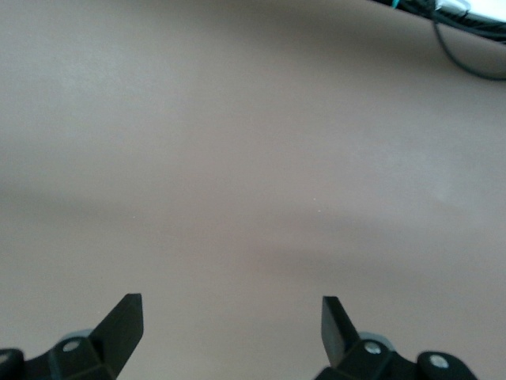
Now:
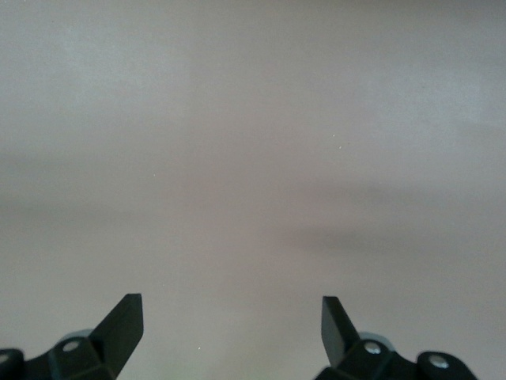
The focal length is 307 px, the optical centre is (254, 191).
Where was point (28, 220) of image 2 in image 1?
out of view
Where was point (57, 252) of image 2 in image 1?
[17, 285]
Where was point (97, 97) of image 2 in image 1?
[89, 135]
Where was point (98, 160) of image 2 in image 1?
[79, 195]
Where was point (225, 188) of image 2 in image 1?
[204, 237]
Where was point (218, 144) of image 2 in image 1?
[203, 195]
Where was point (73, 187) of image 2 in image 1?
[49, 219]
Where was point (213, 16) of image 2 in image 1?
[214, 76]
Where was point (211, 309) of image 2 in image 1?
[174, 358]
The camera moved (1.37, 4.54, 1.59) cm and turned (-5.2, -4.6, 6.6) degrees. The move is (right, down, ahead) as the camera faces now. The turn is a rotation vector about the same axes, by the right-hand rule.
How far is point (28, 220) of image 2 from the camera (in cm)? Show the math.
Match in image 1: out of view, so can't triangulate
Depth ≈ 54.9 cm
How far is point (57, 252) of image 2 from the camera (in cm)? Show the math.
Match in image 1: (17, 285)
Lens distortion: small
Corrected for the turn = (17, 285) rotated by (5.2, 4.6, -6.6) degrees = (69, 274)
Disparity in y = 274 - 252 = 22 px
Pixels from centre = 274 - 191 = 83 px
Depth = (focal length · move down - pixels from centre · move ahead) / disparity = (307 · 4.54 - 83 · 1.59) / 22 = (1393.78 - 131.97) / 22 = 1261.81 / 22 = 57.4 cm
